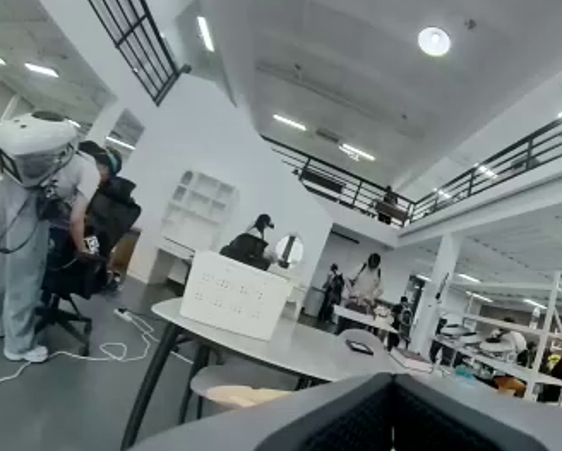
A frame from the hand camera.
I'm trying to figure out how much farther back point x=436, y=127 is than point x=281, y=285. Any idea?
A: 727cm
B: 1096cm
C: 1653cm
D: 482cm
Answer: D
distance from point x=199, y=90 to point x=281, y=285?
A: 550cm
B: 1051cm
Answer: A
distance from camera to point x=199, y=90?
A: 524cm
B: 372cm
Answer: A
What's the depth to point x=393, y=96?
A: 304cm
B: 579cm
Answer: B
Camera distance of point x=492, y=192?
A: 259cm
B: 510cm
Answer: A
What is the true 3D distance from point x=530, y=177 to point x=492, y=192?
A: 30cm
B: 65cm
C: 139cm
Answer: B
